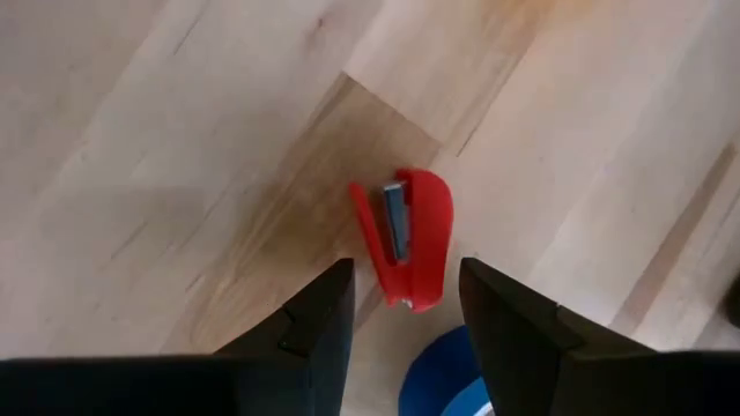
Measured sideways from the fingers, the position of the blue tape roll seen at (445, 376) is 1 centimeter to the right.
To land the fingertips on the small red stapler seen at (407, 250), translate the gripper 0 centimeters to the left, 1 centimeter up and 1 centimeter back.
The camera's distance to the blue tape roll seen at (445, 376) comes out to 11 centimeters.
